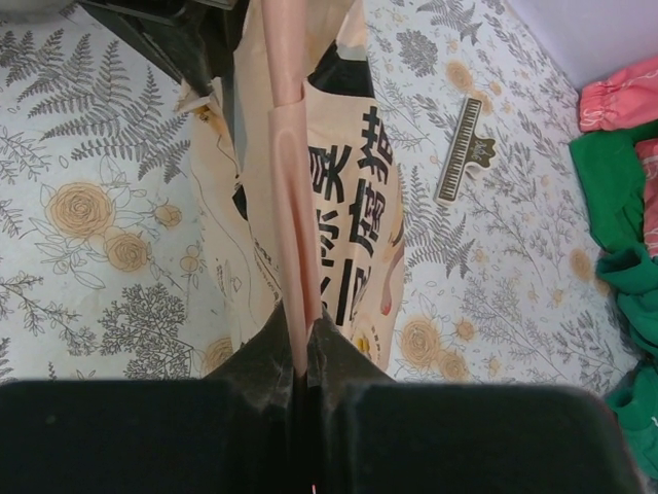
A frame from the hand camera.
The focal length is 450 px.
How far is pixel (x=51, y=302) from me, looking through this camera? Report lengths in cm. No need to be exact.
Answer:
27 centimeters
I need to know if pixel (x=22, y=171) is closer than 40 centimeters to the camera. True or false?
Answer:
true
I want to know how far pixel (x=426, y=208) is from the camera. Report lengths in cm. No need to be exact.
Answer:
44 centimeters
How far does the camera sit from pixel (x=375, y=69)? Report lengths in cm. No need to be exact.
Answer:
46 centimeters
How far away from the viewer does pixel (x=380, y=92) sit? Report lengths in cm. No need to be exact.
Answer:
45 centimeters
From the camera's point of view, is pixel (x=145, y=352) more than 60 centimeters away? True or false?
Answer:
false
